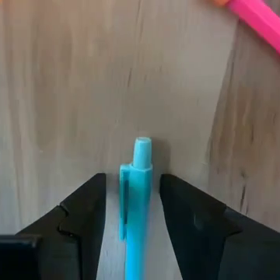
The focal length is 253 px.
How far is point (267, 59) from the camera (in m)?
0.086
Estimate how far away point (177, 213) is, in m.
0.086
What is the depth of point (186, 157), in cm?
10.0
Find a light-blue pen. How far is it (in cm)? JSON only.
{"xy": [136, 204], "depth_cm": 10.3}
